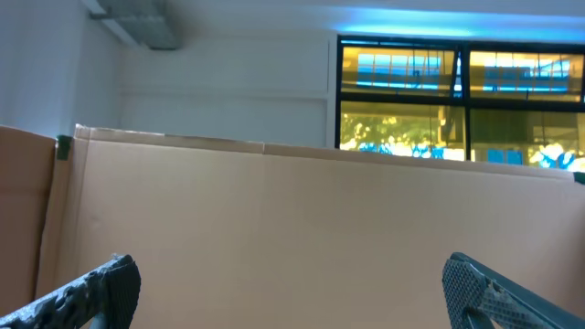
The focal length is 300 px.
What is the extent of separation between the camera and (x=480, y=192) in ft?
2.879

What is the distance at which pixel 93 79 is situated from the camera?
2.261 m

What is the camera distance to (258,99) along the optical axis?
249.6 cm

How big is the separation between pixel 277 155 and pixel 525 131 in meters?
2.683

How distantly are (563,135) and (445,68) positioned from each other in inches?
46.00

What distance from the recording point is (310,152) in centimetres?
85.6

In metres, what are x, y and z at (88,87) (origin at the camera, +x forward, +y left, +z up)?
(2.212, 1.547, 0.588)

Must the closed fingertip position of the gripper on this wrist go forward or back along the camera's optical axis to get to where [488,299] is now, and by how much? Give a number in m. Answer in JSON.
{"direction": "back", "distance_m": 0.020}

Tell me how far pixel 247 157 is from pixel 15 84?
7.307 feet

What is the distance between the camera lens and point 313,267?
0.820m

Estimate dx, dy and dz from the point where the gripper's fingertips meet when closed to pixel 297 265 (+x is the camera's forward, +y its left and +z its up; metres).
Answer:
(0.722, -0.012, -0.243)

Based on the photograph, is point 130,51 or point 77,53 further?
point 130,51

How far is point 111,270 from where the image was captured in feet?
0.262

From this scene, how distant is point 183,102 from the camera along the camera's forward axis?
2.505m

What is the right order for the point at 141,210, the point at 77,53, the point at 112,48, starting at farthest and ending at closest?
1. the point at 112,48
2. the point at 77,53
3. the point at 141,210

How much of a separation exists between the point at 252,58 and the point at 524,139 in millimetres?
2449

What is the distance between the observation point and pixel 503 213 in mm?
878

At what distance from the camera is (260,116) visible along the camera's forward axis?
247.9cm

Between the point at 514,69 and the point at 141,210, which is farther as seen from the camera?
the point at 514,69

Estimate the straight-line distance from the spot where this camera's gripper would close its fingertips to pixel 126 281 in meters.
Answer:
0.049

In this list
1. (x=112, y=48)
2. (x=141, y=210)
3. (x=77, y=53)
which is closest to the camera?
(x=141, y=210)

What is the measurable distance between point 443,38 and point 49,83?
3.098 meters

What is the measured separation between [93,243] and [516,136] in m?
3.067

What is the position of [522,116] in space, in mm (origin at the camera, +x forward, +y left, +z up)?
(2557, -1996, 425)

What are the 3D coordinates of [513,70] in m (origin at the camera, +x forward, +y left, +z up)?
(2.568, -1.925, 0.827)

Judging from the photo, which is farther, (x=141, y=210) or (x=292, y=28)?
(x=292, y=28)

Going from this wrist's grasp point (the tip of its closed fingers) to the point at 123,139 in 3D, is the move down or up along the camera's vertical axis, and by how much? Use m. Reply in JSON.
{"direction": "up", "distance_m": 0.106}
